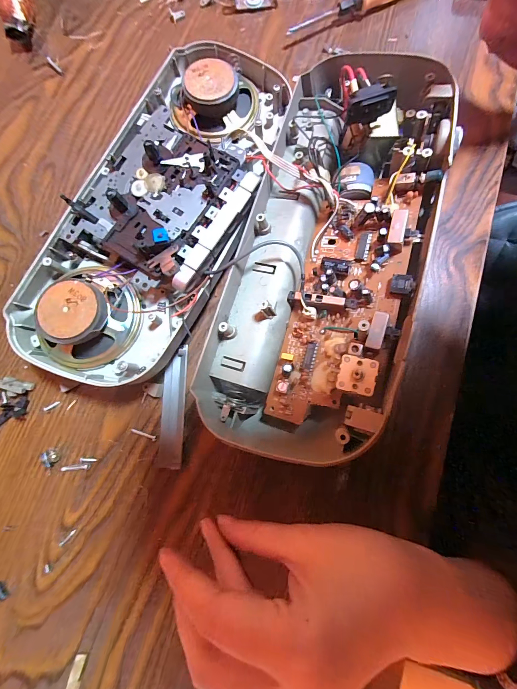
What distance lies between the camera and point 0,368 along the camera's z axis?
24.9 cm

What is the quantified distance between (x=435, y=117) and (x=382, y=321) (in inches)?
5.97

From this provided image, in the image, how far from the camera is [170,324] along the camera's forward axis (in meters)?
0.226

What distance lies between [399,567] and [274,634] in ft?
0.225

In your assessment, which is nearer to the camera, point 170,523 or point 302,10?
point 170,523

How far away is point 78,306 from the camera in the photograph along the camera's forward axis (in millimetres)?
203

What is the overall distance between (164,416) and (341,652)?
0.166 metres

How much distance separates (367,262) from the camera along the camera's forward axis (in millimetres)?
197

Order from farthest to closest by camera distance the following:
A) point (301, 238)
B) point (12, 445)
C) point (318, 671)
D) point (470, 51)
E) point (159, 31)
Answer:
1. point (159, 31)
2. point (470, 51)
3. point (12, 445)
4. point (301, 238)
5. point (318, 671)

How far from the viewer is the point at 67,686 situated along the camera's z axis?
207mm

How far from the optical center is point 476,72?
25.8 cm

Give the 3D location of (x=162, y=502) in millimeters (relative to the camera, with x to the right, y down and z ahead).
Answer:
(-67, 112, 226)

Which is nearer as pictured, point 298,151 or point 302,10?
point 298,151

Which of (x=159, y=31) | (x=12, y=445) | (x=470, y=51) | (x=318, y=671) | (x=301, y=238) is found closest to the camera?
(x=318, y=671)

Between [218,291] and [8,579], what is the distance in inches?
9.73

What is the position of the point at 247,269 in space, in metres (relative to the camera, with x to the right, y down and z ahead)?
(-0.007, -0.055, 0.211)

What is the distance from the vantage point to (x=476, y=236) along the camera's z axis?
23.9 cm

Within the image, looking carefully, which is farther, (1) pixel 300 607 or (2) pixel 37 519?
(2) pixel 37 519

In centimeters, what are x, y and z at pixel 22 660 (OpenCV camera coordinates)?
(-15.1, 20.2, 21.5)

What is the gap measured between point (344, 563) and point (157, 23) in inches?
18.74

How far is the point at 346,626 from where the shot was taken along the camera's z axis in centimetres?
12.3

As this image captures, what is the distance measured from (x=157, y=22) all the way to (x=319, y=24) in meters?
0.165

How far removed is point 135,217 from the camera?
21.0cm
